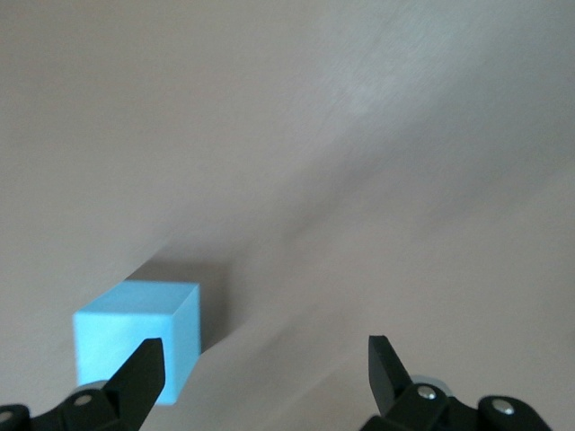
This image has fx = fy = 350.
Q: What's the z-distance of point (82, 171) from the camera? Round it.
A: 26 cm
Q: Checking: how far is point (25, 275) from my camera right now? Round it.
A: 27 cm
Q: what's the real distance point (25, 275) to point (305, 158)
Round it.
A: 24 cm
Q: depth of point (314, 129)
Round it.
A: 25 cm
